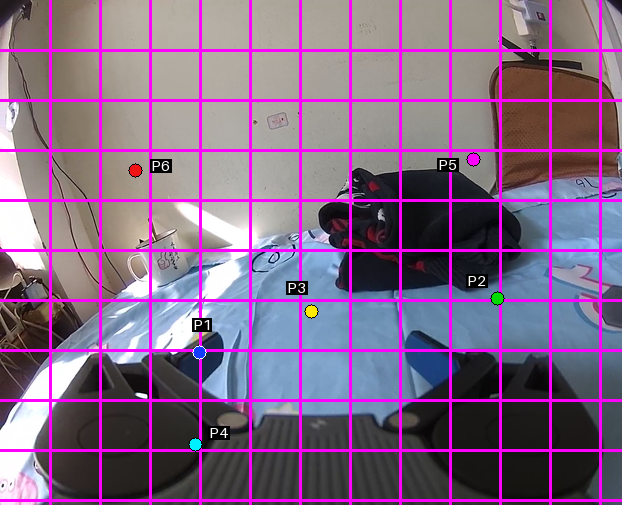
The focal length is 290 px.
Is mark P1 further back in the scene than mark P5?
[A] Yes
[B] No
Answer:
B
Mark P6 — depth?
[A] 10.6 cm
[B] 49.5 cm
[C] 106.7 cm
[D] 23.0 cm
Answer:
B
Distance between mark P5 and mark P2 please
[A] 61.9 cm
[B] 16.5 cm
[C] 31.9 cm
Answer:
C
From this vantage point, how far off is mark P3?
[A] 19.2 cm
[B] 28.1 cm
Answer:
B
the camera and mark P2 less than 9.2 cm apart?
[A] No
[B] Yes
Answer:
A
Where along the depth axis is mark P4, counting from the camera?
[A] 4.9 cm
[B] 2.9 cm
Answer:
A
